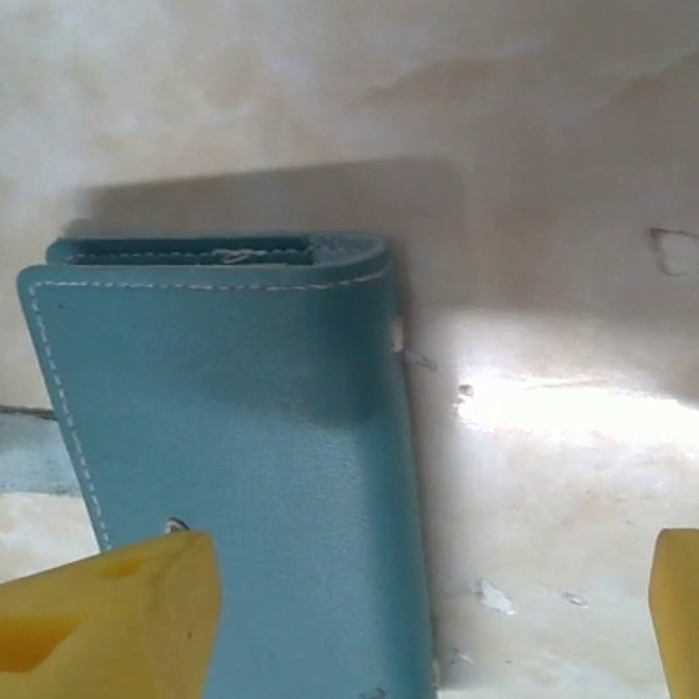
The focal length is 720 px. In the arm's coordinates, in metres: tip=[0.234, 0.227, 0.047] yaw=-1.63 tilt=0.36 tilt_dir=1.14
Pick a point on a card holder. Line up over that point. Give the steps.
Card holder: pixel (222, 369)
Where the gripper would land: (505, 426)
Gap right in the picture ≈ -0.043 m
Gap up in the picture ≈ 0.014 m
Picture right, in the arm's axes = (cos(yaw), sin(yaw)) = (cos(-1.63), sin(-1.63)) = (-0.059, -0.998)
Picture up, in the arm's axes = (-sin(yaw), cos(yaw)) = (0.998, -0.059)
Move = gap right × picture right + gap up × picture up = -0.043 × (-0.059, -0.998) + 0.014 × (0.998, -0.059) = (0.017, 0.042) m
New position = tip + move = (0.234, 0.227) + (0.017, 0.042) = (0.251, 0.269) m
Length of the move = √(0.017² + 0.042²) = 0.045 m
Lined up to begin with (within 0.02 m)? 0.045 ≥ 0.02, so no
